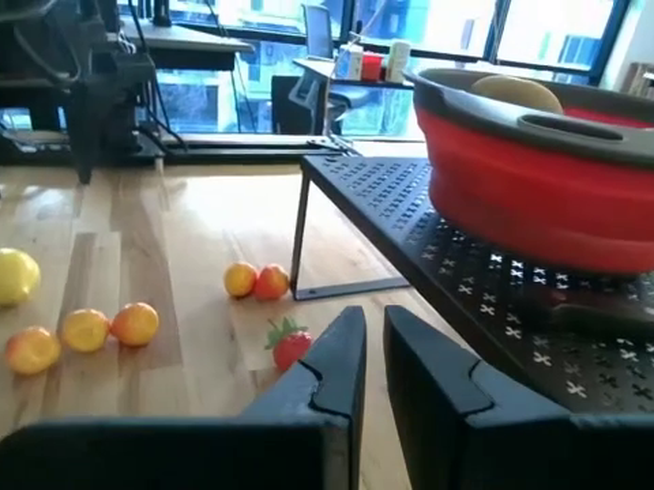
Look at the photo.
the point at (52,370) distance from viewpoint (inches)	12
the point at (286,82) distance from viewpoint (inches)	138
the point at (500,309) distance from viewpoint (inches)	7
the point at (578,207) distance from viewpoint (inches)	7
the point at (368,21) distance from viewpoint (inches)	137
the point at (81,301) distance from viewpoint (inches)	15
